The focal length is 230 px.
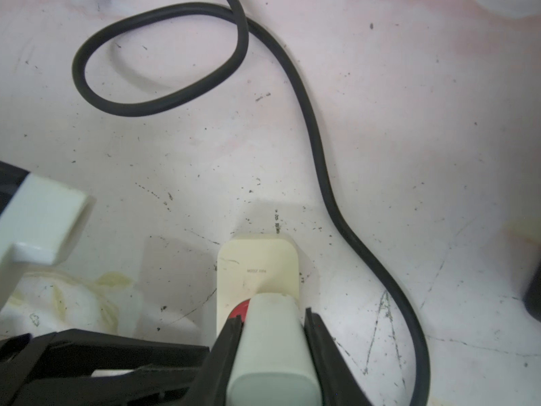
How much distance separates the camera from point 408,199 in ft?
0.478

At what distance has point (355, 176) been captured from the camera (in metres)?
0.150

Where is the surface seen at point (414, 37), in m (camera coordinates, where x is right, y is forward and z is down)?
(0.097, 0.151, -0.104)

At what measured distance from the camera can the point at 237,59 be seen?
0.506 feet

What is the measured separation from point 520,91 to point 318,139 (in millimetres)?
128

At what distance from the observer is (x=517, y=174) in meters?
0.139

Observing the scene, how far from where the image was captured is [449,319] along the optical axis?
13.9 cm

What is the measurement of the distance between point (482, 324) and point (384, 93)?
146mm

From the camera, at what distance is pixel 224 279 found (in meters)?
0.124

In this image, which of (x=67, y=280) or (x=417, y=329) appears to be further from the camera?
(x=67, y=280)

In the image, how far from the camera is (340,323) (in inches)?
5.77

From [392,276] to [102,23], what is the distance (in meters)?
0.279

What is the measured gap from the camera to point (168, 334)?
0.159 metres

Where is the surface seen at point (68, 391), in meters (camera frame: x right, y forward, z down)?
(-0.074, 0.084, 0.064)

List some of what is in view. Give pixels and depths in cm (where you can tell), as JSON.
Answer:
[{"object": "black cable", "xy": [317, 148]}, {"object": "white plug", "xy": [273, 354], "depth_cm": 6.7}]

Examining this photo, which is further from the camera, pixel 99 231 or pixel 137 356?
pixel 99 231

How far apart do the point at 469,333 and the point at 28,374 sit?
0.724ft
